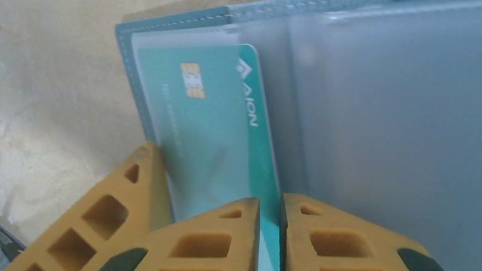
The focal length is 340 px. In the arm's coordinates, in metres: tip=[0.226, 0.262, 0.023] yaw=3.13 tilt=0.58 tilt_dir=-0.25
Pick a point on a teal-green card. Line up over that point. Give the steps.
Teal-green card: at (213, 134)
Spot straight below the gripper: (279, 203)
Offset right in the picture ~ -0.024 m
Offset up in the picture ~ 0.016 m
Picture right, in the arm's axes = (cos(yaw), sin(yaw)) = (cos(3.13), sin(3.13)) = (-1.000, 0.012)
Picture up, in the arm's axes = (-sin(yaw), cos(yaw)) = (-0.012, -1.000)
Move = offset right * picture right + offset up * picture up = -0.024 * (-1.000, 0.012) + 0.016 * (-0.012, -1.000) = (0.024, -0.016) m
New position = tip + move = (0.226, 0.262) + (0.024, -0.016) = (0.250, 0.246) m
Length of the move = sqrt(0.024**2 + (-0.016)**2) = 0.029 m
Lined up to begin with (within 0.02 m)? 0.029 >= 0.02, so no
